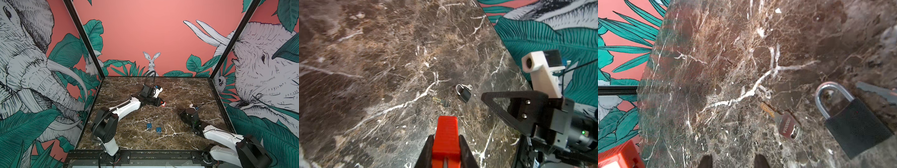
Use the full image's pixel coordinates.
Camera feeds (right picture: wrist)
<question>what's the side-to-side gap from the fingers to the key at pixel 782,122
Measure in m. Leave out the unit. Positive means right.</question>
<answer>+0.053</answer>
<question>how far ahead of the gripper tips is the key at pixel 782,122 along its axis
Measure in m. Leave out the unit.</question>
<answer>0.071</answer>
